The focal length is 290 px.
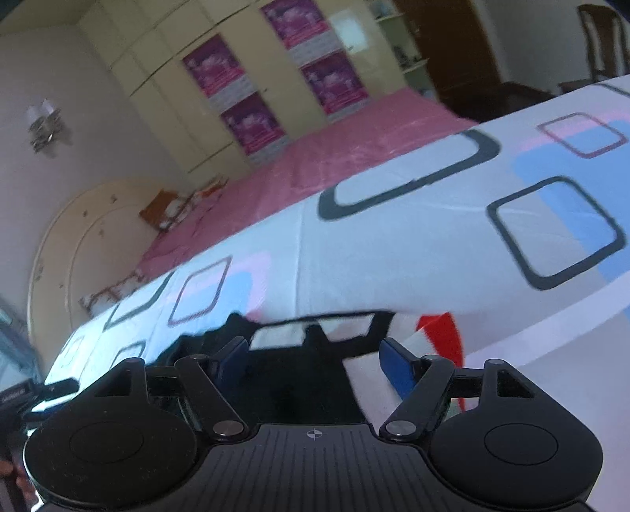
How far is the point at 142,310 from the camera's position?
1.536 ft

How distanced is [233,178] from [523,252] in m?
2.544

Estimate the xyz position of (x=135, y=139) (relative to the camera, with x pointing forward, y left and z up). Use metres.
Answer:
(1.848, 1.445, 1.059)

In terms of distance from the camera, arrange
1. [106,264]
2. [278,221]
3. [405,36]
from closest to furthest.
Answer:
[278,221] < [106,264] < [405,36]

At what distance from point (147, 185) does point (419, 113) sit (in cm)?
185.9

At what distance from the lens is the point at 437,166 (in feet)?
1.023

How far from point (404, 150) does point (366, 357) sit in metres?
0.894

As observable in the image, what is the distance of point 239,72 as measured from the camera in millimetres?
1836

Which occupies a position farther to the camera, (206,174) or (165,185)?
(206,174)

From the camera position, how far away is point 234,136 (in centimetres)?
218.8

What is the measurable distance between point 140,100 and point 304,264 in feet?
8.501

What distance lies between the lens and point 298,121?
2.131m

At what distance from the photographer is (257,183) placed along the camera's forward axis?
5.261 feet

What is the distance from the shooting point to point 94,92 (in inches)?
57.74

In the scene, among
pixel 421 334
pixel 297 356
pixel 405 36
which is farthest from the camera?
pixel 405 36

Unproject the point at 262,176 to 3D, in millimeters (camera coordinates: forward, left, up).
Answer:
(1666, 318, 568)

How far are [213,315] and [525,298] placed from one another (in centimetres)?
31.2

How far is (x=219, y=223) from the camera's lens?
1.471 meters

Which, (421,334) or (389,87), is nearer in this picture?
(421,334)

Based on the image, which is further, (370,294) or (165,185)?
(165,185)

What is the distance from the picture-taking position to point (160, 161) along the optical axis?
207.6 centimetres

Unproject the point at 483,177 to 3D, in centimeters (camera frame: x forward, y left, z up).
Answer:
(25.6, -17.3, 9.7)

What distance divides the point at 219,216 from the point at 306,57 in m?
1.411
